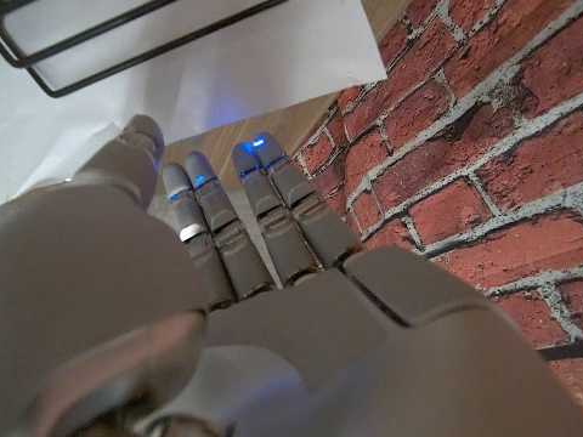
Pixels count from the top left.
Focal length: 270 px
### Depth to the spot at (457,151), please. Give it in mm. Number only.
375

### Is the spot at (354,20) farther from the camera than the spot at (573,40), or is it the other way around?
spot at (573,40)

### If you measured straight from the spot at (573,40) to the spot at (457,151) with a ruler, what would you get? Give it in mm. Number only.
125

